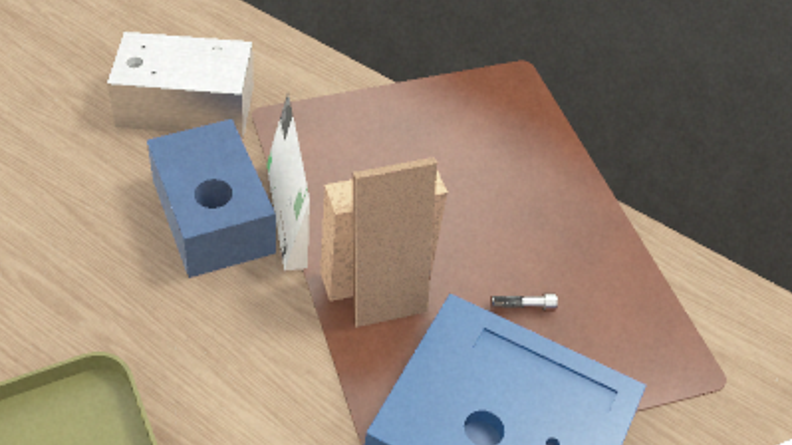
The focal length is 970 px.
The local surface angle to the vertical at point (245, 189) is 90°.
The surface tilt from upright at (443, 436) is 90°.
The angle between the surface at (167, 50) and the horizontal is 0°.
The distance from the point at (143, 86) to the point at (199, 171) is 11.8 cm.
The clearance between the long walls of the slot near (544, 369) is 2.2 cm.
